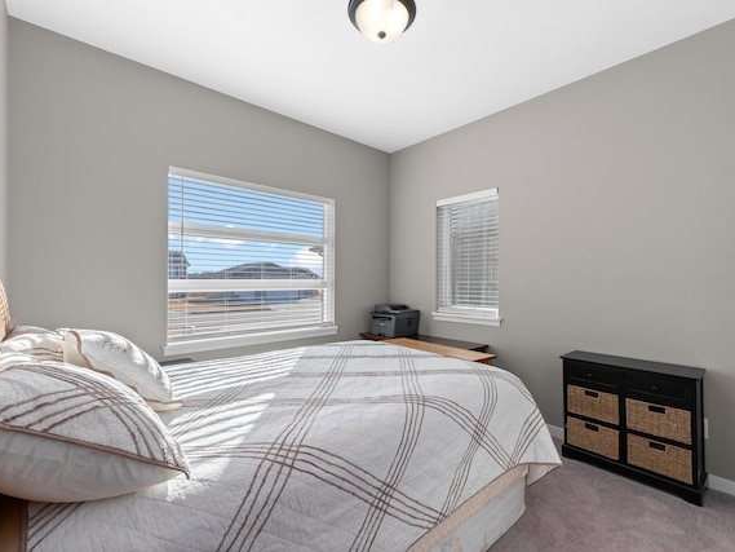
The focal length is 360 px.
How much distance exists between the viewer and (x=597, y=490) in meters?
2.07

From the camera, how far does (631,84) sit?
95.2 inches

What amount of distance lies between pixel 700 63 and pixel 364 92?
2.22 metres

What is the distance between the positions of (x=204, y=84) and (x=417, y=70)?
5.45 feet

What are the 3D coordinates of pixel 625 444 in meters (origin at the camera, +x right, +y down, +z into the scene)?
(1.62, 1.05, 2.19)

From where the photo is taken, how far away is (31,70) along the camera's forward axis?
2307mm

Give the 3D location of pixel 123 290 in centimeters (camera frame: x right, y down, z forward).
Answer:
(-169, 10, 262)

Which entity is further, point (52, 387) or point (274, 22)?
point (274, 22)

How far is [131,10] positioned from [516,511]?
3421 mm

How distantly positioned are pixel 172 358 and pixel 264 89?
2.21m

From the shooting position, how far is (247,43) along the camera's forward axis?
2.38 m

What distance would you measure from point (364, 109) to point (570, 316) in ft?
8.01

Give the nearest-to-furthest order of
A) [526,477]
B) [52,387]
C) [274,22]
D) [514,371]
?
[52,387]
[526,477]
[274,22]
[514,371]

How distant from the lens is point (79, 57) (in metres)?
2.45

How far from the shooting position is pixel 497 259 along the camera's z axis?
3.22m

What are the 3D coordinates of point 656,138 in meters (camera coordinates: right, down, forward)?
(1.91, -0.90, 2.30)

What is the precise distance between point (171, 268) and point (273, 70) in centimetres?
166

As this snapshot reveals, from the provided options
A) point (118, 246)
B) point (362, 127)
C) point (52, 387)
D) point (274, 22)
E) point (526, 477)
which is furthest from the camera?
point (362, 127)

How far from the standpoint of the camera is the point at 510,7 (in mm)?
1979

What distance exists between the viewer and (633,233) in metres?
2.40

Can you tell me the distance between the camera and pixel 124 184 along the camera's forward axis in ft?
8.58

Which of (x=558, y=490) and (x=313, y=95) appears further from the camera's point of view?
(x=313, y=95)

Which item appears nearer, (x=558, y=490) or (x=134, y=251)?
(x=558, y=490)
